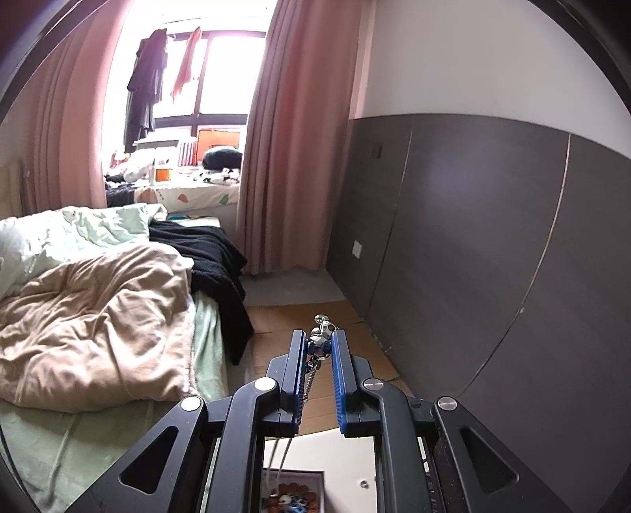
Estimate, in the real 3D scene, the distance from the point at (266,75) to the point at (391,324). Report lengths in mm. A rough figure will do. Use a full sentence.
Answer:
The vector from the point at (266,75) to the point at (391,324) has a length of 1608 mm.
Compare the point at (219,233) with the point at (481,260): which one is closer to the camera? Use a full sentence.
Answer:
In the comparison between the point at (219,233) and the point at (481,260), the closer to the camera is the point at (481,260).
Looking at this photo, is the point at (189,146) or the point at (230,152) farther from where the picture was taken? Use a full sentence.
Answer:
Between the point at (189,146) and the point at (230,152), the object deeper in the scene is the point at (189,146).
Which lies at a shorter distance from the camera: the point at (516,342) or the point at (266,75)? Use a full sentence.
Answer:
Comparing the point at (516,342) with the point at (266,75), the nearer to the camera is the point at (516,342).
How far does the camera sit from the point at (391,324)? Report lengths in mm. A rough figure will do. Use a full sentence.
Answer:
The point at (391,324) lies at roughly 1192 mm from the camera.
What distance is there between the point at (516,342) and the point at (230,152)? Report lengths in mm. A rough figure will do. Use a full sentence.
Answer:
The point at (516,342) and the point at (230,152) sit about 1902 mm from each other.
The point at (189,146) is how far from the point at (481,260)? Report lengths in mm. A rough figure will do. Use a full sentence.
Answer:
The distance of the point at (481,260) from the point at (189,146) is about 2386 mm.
